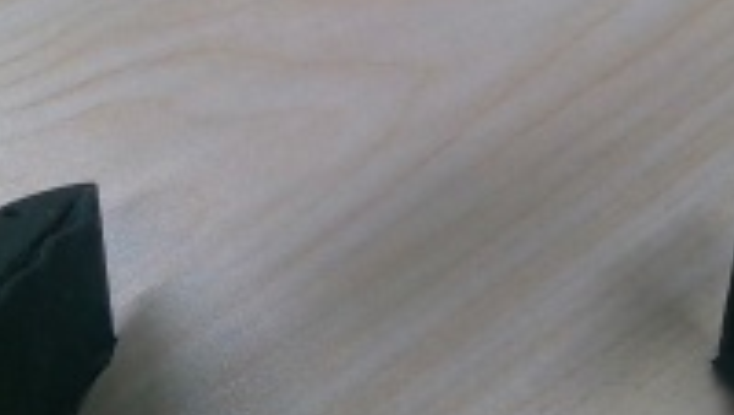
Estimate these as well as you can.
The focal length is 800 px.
The point at [258, 148] is how far from the point at [732, 67]? Give it in centimeters. No need to be exact.
Answer:
8
Straight-line distance, the point at [1, 78] to the point at [207, 16]? Give it in centimeters. No need to be exact.
Answer:
3
Check whether the distance from the camera to the point at [544, 288] exceeds 7 cm.
Answer:
yes
How much is the distance from the point at [511, 23] to the point at [544, 288]? Give it in centimeters. No need to be exact.
Answer:
5
From the camera, how far is the point at [732, 67]? Give it in centimeters. No need to be exact.
Answer:
13
How far away does the point at [1, 78] sit from the point where this was shot? Give it in centimeters. No need to be exact.
Answer:
12
Depth reading at the point at [335, 306]? Give it in centimeters. No need to be exact.
Answer:
11
